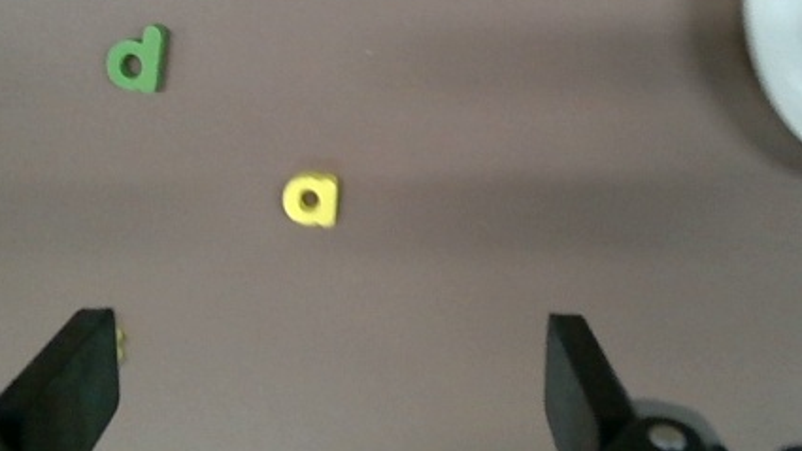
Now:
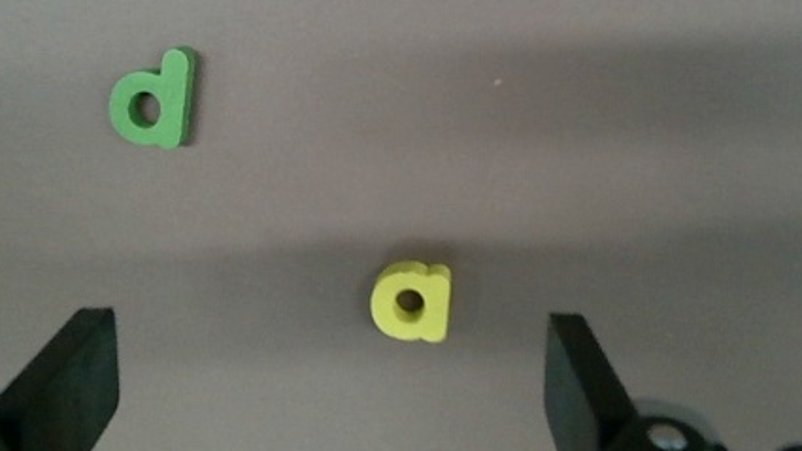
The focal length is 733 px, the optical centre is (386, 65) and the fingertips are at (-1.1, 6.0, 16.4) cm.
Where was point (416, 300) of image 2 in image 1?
[314, 197]
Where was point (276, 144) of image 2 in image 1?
[221, 91]
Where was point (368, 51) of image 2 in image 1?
[283, 30]
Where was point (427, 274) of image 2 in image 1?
[321, 180]
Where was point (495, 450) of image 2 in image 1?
[369, 300]
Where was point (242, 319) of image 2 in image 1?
[196, 211]
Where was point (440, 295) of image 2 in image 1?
[330, 194]
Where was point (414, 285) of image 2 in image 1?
[312, 187]
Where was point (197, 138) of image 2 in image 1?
[167, 86]
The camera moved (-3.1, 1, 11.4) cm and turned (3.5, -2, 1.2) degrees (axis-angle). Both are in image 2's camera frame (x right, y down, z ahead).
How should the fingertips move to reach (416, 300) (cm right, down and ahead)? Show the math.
Same point in image 1: (314, 197)
Lens distortion: small
Corrected for the turn = (314, 197) rotated by (-3.5, 2, -1.2) degrees = (342, 245)
Parallax in x = 342 - 416 = -74 px
Pixels from centre = 342 - 386 = -44 px
Depth = (focal length × move right - pixels from centre × move ahead) / parallax = (733 × (-3.1) - (-44) × 11.4) / (-74) = (-2272.3 - (-501.6)) / (-74) = -1770.7 / (-74) = 23.9 cm
Right of the camera = (x - centre x) × depth / focal length = (416 - 386) × 23.9 / 733 = 1.0 cm
Down from the camera = (y - centre y) × depth / focal length = (300 - 65) × 23.9 / 733 = 7.7 cm
Offset = (right, down, depth) - fingertips = (1.0, 7.7, 23.9) - (-1.1, 6.0, 16.4) = (2.1, 1.7, 7.5) cm
Between the fingers? no
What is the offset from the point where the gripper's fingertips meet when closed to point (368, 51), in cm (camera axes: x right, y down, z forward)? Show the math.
Same point in image 1: (283, 30)
Lens distortion: small
Corrected for the turn = (283, 30) rotated by (-3.5, 2, -1.2) degrees = (309, 77)
Parallax in x = 309 - 368 = -59 px
Pixels from centre = 309 - 386 = -77 px
Depth = (focal length × move right - pixels from centre × move ahead) / parallax = (733 × (-3.1) - (-77) × 11.4) / (-59) = (-2272.3 - (-877.8)) / (-59) = -1394.5 / (-59) = 23.6 cm
Right of the camera = (x - centre x) × depth / focal length = (368 - 386) × 23.6 / 733 = -0.6 cm
Down from the camera = (y - centre y) × depth / focal length = (51 - 65) × 23.6 / 733 = -0.5 cm
Offset = (right, down, depth) - fingertips = (-0.6, -0.5, 23.6) - (-1.1, 6.0, 16.4) = (0.5, -6.5, 7.2) cm
Between the fingers? no
